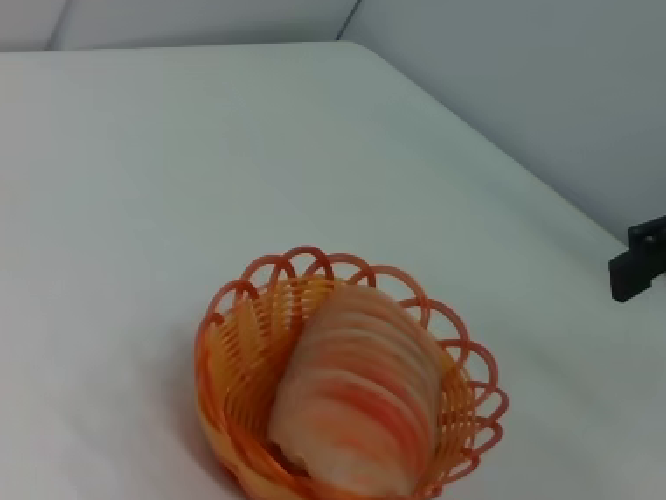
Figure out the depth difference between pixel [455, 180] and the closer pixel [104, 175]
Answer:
267 mm
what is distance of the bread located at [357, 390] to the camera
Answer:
440 mm
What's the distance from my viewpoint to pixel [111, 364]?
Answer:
456 mm
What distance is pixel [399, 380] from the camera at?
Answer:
454 mm
